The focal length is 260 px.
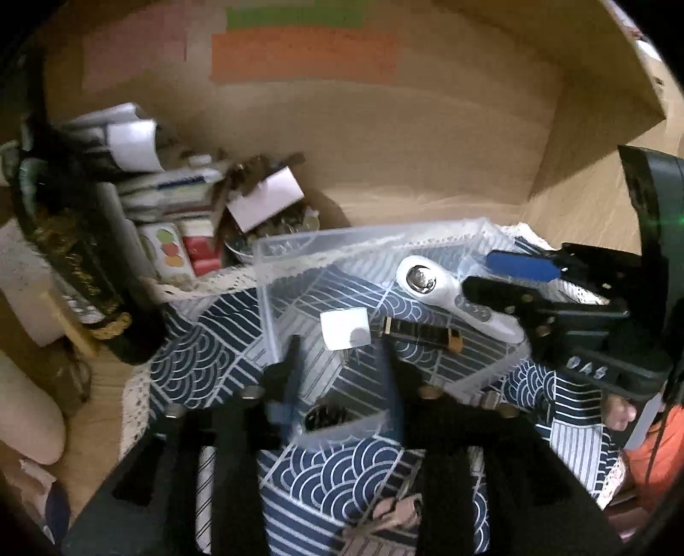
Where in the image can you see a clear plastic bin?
[299,243]

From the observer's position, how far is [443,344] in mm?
220

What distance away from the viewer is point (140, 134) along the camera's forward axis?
123mm

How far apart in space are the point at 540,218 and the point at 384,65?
38.2cm

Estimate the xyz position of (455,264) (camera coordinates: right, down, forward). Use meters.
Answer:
(0.147, -0.016, 0.319)

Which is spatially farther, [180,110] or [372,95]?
[372,95]

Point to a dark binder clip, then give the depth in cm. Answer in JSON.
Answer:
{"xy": [327, 417], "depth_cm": 17.3}

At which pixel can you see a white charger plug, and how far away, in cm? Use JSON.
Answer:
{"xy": [344, 327], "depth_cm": 19.4}

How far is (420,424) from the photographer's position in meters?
0.070

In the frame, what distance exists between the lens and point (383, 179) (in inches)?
13.16

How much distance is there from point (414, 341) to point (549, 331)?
0.141 meters

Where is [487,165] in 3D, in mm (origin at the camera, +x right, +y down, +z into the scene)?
(231, -177, 344)

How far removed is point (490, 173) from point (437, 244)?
7.26 inches

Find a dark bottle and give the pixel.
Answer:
(72, 239)

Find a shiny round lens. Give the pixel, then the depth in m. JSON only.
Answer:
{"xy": [431, 284], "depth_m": 0.246}

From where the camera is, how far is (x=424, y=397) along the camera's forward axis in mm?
78

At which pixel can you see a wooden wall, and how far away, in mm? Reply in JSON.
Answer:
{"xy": [384, 128], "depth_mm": 283}

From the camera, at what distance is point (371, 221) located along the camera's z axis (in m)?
0.377

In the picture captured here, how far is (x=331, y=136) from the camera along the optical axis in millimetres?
278

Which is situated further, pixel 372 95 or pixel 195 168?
pixel 372 95

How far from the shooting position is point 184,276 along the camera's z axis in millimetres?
227

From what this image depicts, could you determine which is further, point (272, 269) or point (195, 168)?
point (272, 269)

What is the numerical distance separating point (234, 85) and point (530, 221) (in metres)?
0.529
